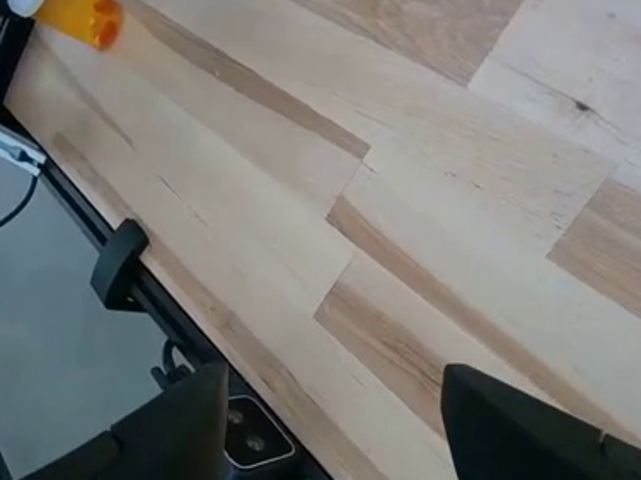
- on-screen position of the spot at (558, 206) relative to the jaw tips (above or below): above
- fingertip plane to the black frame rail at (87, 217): 312 mm
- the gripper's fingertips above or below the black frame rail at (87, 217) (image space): below
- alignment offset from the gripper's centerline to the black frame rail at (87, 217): 158 mm to the left; 38 mm down
